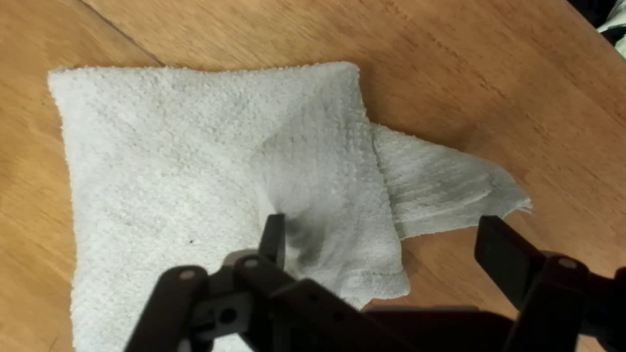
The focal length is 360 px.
Relative to the camera, the strip at <435, 181> sits at a depth of 175 mm.
The picture puts the point at <86, 216> at a depth of 188 mm.
In camera coordinates, the point at <100, 261> has a depth of 192 mm.
As the crow flies, the point at <100, 261> to the strip at <435, 181> is 180 mm.
When the point at <11, 66> and the point at <59, 304> are compared by distance to the camera, the closer is the point at <11, 66>.
